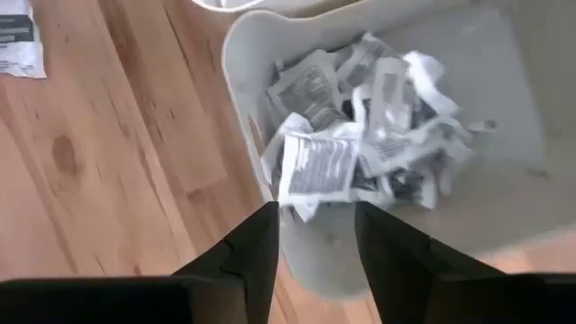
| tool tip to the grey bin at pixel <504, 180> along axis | 8.7 centimeters |
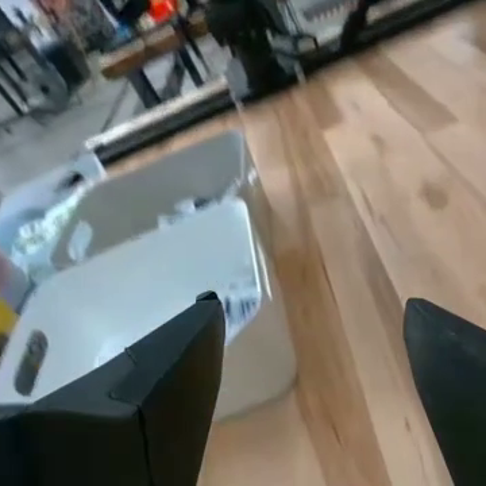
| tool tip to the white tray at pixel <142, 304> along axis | 25.1 centimeters |
